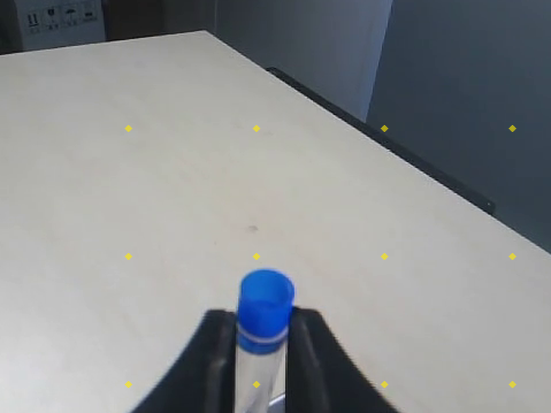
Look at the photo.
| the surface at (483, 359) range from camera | 37 cm |
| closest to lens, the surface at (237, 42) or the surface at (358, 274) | the surface at (358, 274) |
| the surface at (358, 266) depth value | 43 cm |
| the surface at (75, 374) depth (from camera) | 32 cm |
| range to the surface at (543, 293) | 43 cm |
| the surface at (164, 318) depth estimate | 37 cm |
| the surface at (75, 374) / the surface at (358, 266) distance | 21 cm |
